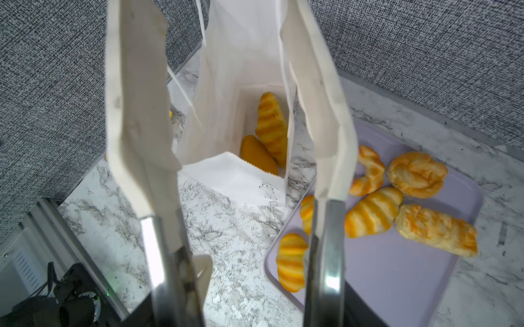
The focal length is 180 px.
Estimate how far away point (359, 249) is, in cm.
35.2
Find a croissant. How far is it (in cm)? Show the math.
Position in the image: (426, 226)
Endpoints: (433, 247), (444, 213)
Size in the image = √((444 - 433)² + (247 - 213)²) = 36 px
Actual size ≈ 5.8 cm
Distance from the camera = focal length × actual size / size in the image = 180 × 5.8 / 36 = 29.0 cm
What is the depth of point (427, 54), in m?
0.366
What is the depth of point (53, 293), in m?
0.369
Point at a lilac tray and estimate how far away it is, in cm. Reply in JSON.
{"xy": [399, 271], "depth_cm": 33.3}
